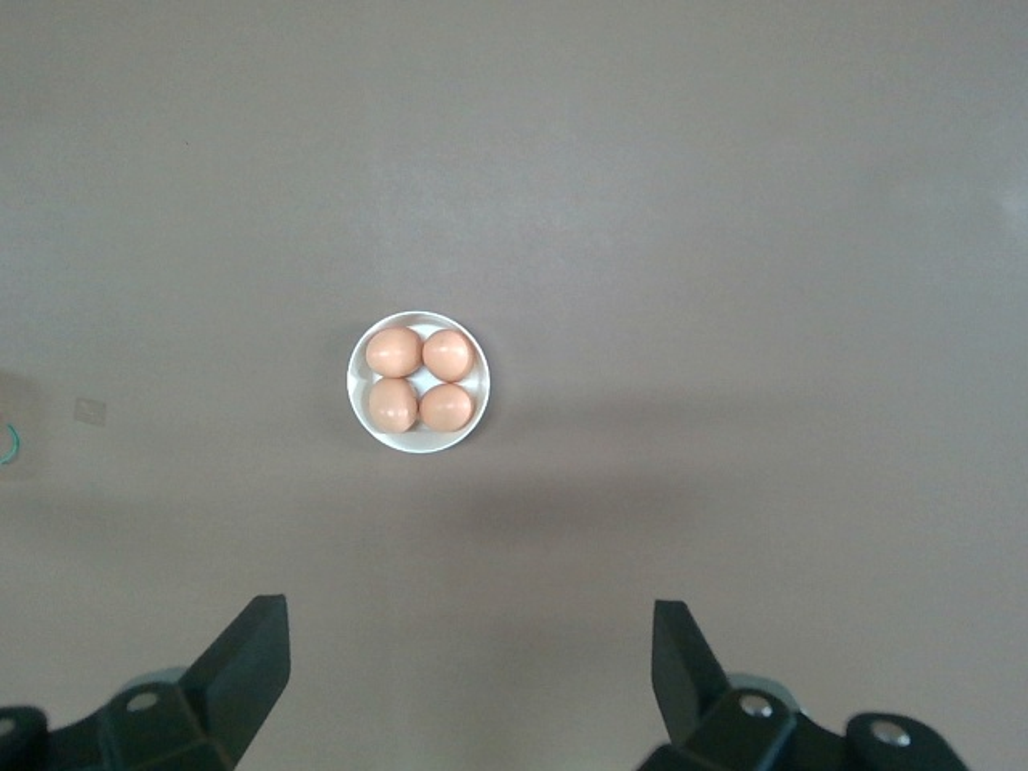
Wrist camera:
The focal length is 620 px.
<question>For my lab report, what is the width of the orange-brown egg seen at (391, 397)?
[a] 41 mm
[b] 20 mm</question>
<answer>[a] 41 mm</answer>
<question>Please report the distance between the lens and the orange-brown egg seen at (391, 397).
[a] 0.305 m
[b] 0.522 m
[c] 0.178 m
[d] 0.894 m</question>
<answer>[b] 0.522 m</answer>
